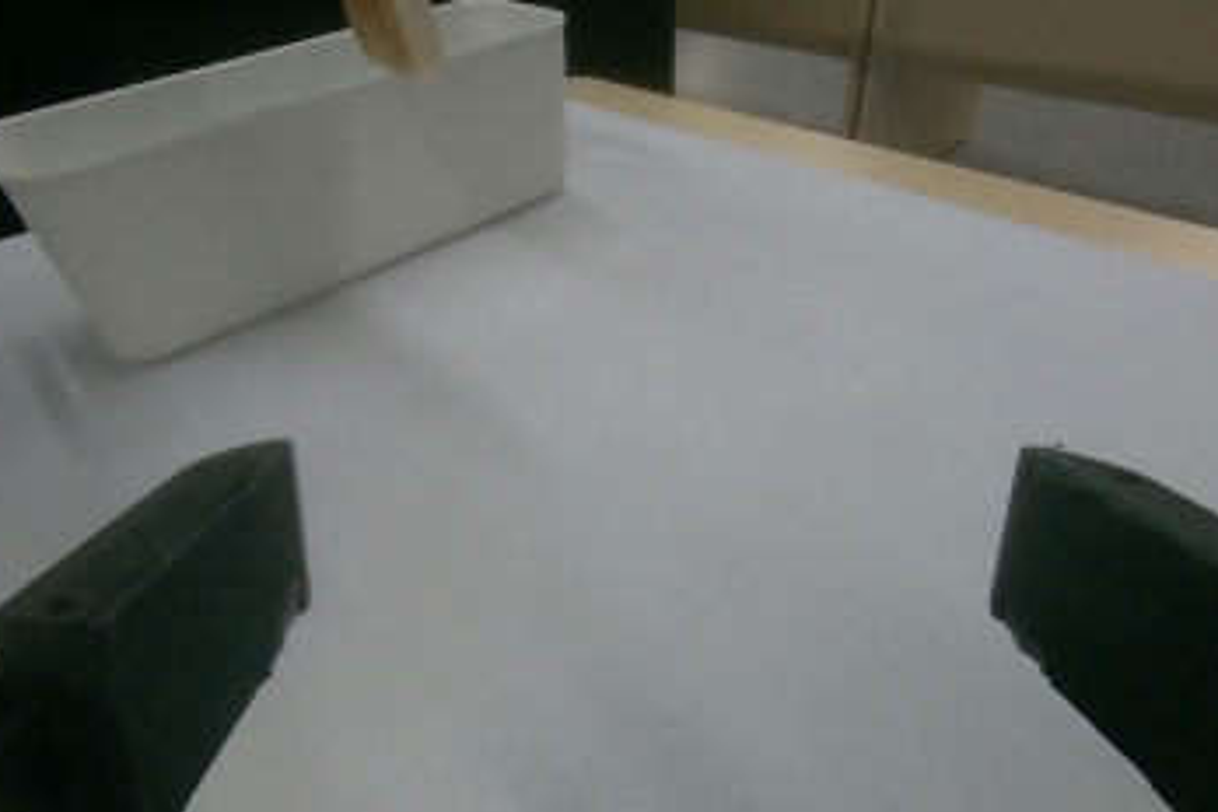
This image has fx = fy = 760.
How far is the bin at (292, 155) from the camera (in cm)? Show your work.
Physical size ≈ 26.5 cm
Edges: (43, 251), (566, 72)
Size in the image = √((566 − 43)² + (251 − 72)²) = 553 px
Depth = focal length × physical size ÷ size in the image = 760 × 26.5 ÷ 553 = 36.4 cm
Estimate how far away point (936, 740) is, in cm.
19.1
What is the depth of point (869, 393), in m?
0.295
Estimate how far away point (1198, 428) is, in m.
0.265
